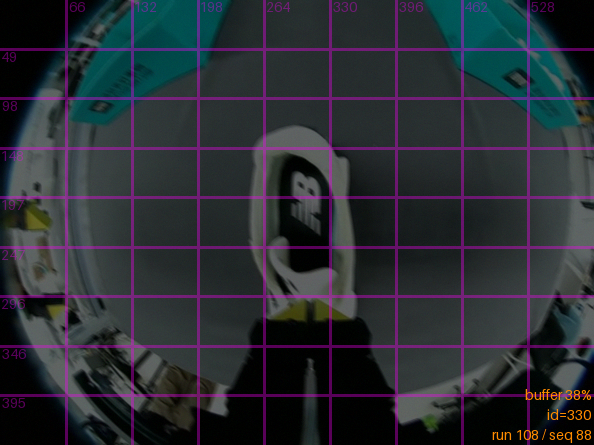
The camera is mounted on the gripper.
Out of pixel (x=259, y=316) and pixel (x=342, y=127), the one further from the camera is pixel (x=259, y=316).
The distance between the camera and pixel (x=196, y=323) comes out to twenty-eight centimetres.
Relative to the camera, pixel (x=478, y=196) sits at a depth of twenty centimetres.
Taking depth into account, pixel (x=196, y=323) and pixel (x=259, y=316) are fourteen centimetres apart.
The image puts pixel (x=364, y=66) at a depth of eighteen centimetres.
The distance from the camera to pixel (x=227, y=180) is twenty-three centimetres.
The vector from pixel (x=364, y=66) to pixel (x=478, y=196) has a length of twenty-four centimetres.
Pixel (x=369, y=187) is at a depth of twenty-two centimetres.
